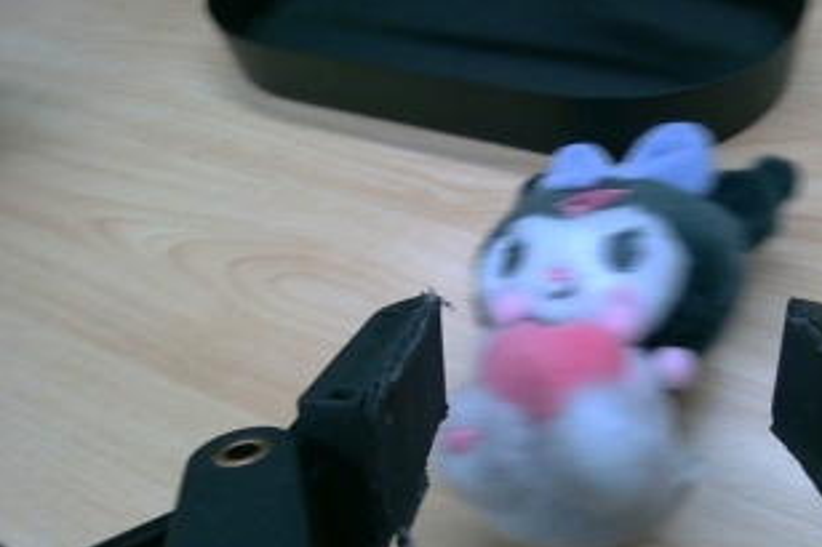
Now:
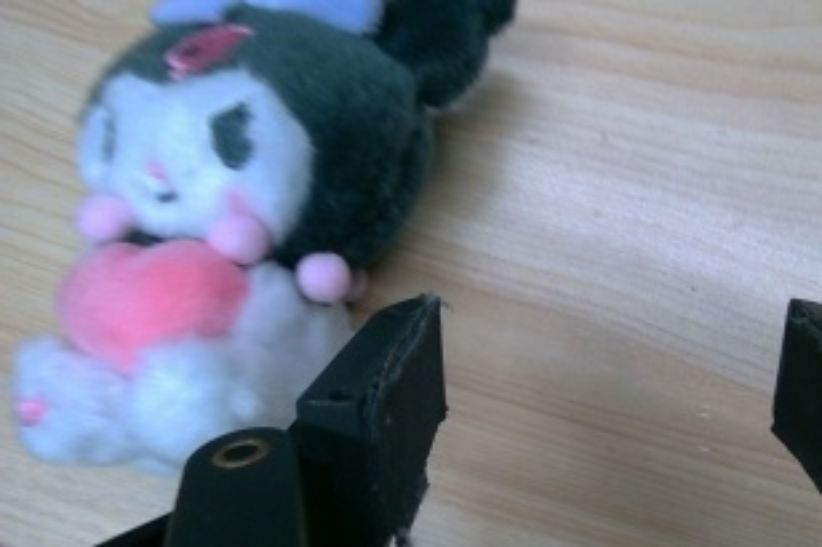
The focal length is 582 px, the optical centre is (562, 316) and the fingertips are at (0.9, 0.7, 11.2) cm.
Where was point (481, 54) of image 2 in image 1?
[774, 221]
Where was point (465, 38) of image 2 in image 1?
[769, 206]
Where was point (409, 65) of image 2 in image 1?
[739, 217]
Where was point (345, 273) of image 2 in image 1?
[695, 365]
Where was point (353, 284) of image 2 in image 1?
[697, 377]
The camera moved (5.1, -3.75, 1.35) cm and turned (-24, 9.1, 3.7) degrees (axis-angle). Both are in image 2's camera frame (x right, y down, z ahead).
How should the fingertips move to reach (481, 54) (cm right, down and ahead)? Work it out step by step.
Same point in image 1: (774, 221)
Lens distortion: small
Without the rotation = (774, 221) rotated by (24, -9.1, -3.7) degrees = (685, -67)
Disparity in x = 685 - 481 = 204 px
Pixels from centre = 685 - 562 = 123 px
Depth = (focal length * move right - pixels from centre * move ahead) / disparity = (582 * 5.1 - 123 * 1.35) / 204 = (2968.2 - 166.05) / 204 = 2802.15 / 204 = 13.7 cm
Right of the camera = (x - centre x) * depth / focal length = (481 - 562) * 13.7 / 582 = -1.9 cm
Down from the camera = (y - centre y) * depth / focal length = (54 - 316) * 13.7 / 582 = -6.2 cm
From the fingertips = (right, down, depth) - fingertips = (-1.9, -6.2, 13.7) - (0.9, 0.7, 11.2) = (-2.8, -6.9, 2.5) cm
Would the fingertips close on that exact spot? no
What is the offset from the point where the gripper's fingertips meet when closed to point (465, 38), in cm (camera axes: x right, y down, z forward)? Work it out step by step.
Same point in image 1: (769, 206)
Lens distortion: small
Without the rotation = (769, 206) rotated by (24, -9.1, -3.7) degrees = (681, -88)
Disparity in x = 681 - 465 = 216 px
Pixels from centre = 681 - 562 = 119 px
Depth = (focal length * move right - pixels from centre * move ahead) / disparity = (582 * 5.1 - 119 * 1.35) / 216 = (2968.2 - 160.65) / 216 = 2807.55 / 216 = 13.0 cm
Right of the camera = (x - centre x) * depth / focal length = (465 - 562) * 13.0 / 582 = -2.2 cm
Down from the camera = (y - centre y) * depth / focal length = (38 - 316) * 13.0 / 582 = -6.2 cm
From the fingertips = (right, down, depth) - fingertips = (-2.2, -6.2, 13.0) - (0.9, 0.7, 11.2) = (-3.1, -6.9, 1.8) cm
Would the fingertips close on that exact spot? no
